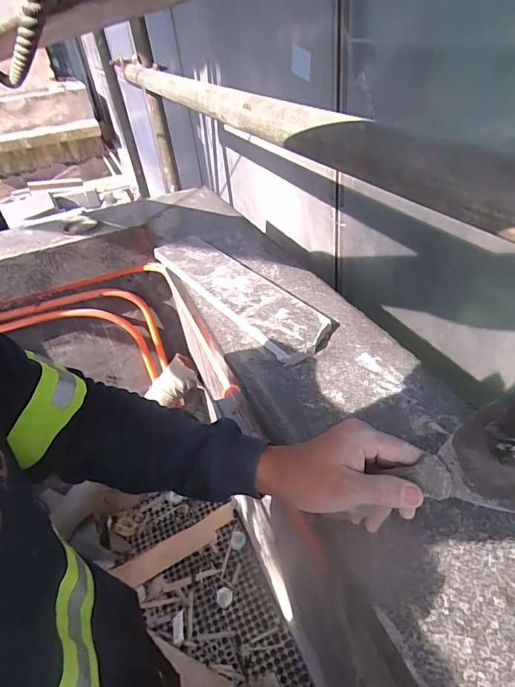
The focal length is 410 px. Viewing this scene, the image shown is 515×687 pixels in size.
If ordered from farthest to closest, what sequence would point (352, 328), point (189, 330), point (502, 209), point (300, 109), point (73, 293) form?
1. point (189, 330)
2. point (73, 293)
3. point (352, 328)
4. point (300, 109)
5. point (502, 209)

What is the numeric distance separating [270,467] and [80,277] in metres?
0.841

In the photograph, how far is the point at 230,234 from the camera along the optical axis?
0.892m

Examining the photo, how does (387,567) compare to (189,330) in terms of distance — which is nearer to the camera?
(387,567)

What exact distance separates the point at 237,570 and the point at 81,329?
0.929 m

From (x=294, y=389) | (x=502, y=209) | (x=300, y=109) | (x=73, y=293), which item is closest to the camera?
(x=502, y=209)

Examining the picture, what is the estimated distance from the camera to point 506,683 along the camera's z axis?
0.886 feet

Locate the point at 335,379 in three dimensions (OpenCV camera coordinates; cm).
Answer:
(9.6, 4.5, 51.5)

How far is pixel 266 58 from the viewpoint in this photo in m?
1.027

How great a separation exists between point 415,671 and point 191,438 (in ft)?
0.776

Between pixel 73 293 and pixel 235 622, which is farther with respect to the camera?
pixel 235 622

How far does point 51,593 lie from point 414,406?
38.0cm

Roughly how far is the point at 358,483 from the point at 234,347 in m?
0.307

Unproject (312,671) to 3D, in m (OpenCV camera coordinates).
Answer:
(0.149, 0.897, 1.130)

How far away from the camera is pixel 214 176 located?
5.718ft

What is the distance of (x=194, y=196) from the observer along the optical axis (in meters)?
1.122

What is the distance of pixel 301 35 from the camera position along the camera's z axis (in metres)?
0.841

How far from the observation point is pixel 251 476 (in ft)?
1.213

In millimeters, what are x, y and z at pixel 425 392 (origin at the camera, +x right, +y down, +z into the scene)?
(197, 57, 486)

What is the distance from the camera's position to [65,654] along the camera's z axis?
10.13 inches

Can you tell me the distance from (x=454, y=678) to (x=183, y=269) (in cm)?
65.1

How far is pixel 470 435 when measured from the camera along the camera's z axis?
1.090 feet

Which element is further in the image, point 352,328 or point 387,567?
point 352,328
